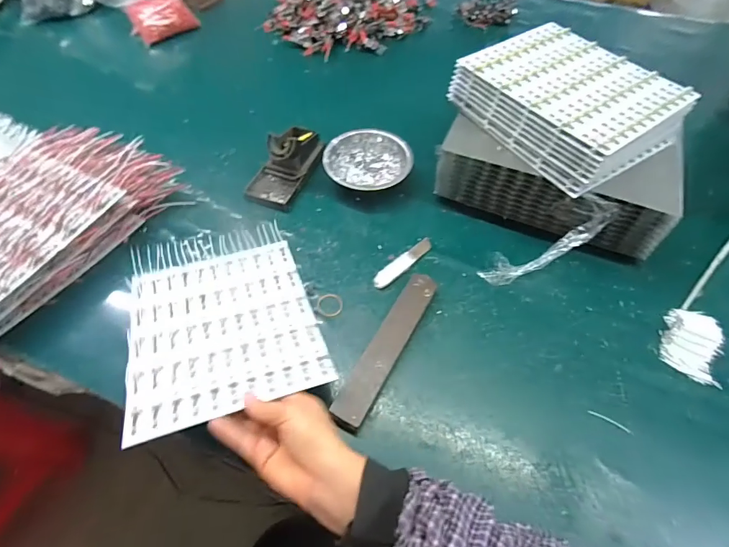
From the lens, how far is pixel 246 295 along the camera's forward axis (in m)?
0.510

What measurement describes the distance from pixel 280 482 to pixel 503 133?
478 millimetres

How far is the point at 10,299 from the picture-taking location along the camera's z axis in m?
0.474

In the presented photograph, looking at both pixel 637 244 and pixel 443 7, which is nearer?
pixel 637 244

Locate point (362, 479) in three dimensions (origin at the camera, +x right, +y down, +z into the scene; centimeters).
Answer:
(-0.2, 15.9, 32.9)

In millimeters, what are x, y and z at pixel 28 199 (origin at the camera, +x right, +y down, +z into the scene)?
(-425, -93, 537)

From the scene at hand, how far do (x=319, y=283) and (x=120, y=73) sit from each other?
940 mm

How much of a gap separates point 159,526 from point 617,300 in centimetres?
109.5

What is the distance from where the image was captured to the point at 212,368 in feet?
1.428

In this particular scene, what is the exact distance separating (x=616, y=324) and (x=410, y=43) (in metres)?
0.722

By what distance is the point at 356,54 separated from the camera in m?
0.883

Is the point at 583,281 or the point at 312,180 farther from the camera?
the point at 312,180

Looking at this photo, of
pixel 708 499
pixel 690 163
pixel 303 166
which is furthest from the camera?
pixel 690 163

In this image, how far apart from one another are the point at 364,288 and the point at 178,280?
231 millimetres

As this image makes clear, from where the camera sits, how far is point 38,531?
3.067ft

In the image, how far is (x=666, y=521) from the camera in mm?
384

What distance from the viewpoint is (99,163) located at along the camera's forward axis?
56.6cm

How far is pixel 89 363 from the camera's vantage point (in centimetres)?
46.5

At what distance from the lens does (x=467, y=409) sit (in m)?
0.443

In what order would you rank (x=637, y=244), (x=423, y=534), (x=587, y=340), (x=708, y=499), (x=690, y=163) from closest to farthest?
(x=423, y=534) → (x=708, y=499) → (x=587, y=340) → (x=637, y=244) → (x=690, y=163)

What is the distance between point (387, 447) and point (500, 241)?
32.0 cm

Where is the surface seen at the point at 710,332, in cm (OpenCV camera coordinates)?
(40.1, 6.8, 49.2)

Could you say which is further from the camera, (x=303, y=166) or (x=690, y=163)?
(x=690, y=163)
